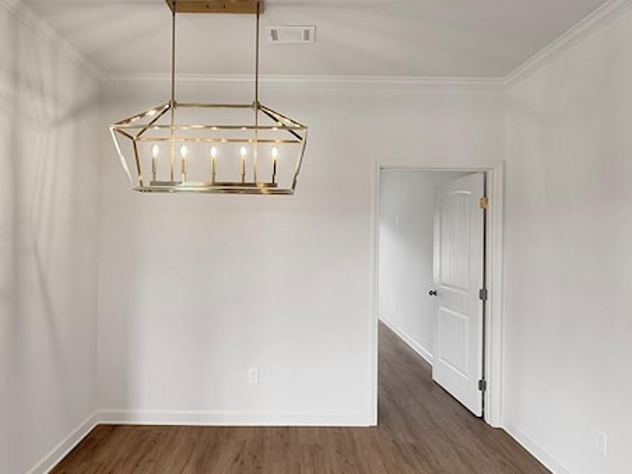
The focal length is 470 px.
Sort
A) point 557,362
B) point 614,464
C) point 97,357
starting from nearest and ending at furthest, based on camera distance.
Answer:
point 614,464 < point 557,362 < point 97,357

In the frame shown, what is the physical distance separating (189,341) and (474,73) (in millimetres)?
2971

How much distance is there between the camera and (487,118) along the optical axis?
3873mm

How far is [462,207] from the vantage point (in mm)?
4323

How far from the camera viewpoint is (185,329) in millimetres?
3656

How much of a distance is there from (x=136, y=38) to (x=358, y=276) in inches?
88.6

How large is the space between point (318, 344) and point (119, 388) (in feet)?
5.29

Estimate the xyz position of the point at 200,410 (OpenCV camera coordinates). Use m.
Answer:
(-0.92, 1.38, 3.62)

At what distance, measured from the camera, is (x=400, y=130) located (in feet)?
12.5

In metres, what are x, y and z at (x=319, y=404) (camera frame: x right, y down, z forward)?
(0.02, 1.33, 3.67)

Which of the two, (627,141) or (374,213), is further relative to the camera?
(374,213)

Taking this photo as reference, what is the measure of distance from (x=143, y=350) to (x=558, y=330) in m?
2.97

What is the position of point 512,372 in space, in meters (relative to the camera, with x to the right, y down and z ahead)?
(1.48, 1.03, 3.61)

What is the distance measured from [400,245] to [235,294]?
13.4ft

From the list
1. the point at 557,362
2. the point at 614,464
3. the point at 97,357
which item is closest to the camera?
the point at 614,464

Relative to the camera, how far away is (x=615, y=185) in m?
2.60

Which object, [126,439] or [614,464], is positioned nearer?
[614,464]

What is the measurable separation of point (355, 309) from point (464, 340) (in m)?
1.11

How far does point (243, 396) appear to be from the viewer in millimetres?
3651

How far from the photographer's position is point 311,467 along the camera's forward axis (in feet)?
9.70

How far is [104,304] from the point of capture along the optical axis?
3.64 metres

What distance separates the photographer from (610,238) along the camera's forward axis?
2.62 meters

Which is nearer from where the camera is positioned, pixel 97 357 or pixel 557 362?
pixel 557 362
